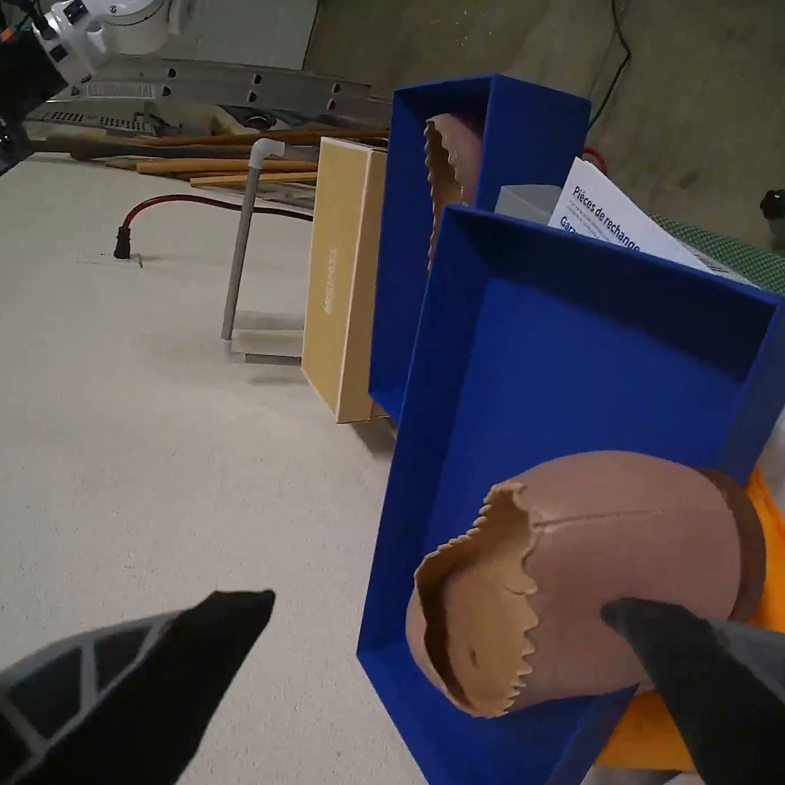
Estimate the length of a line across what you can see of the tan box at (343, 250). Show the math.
Physical size ≈ 28.5 cm
Edges: (337, 421), (348, 141)
Size in the image = sqrt((348 - 337)^2 + (421 - 141)^2) = 280 px
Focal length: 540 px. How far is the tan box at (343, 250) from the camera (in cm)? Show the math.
Distance from the camera = focal length * physical size / size in the image = 540 * 28.5 / 280 = 55.0 cm
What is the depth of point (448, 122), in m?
0.41
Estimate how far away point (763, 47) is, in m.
1.05
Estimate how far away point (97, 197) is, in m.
1.21
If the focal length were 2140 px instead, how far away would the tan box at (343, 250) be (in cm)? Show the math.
Distance from the camera = focal length * physical size / size in the image = 2140 * 28.5 / 280 = 217.8 cm
